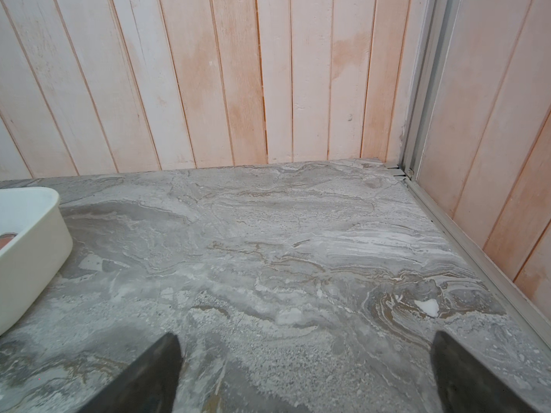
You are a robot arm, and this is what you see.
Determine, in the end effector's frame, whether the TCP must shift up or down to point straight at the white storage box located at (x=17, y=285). Down
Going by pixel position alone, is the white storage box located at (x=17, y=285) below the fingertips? No
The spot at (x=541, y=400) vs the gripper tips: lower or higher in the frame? Lower
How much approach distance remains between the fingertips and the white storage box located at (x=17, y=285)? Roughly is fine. 104 mm
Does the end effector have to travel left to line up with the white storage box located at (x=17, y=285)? Yes
